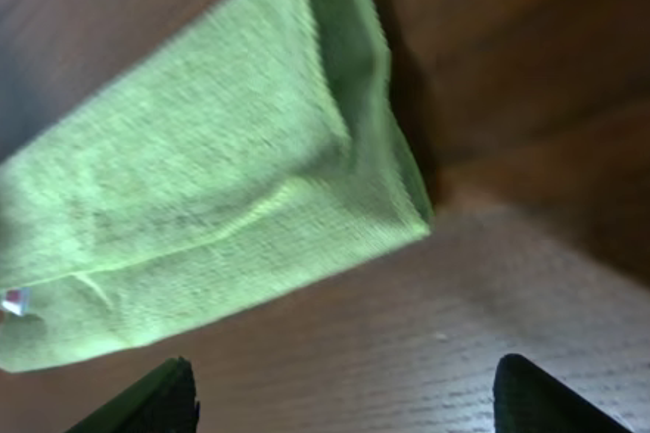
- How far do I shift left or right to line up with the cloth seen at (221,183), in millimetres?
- left by 41 mm
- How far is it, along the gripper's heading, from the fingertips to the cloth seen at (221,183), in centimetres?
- 8.5 cm
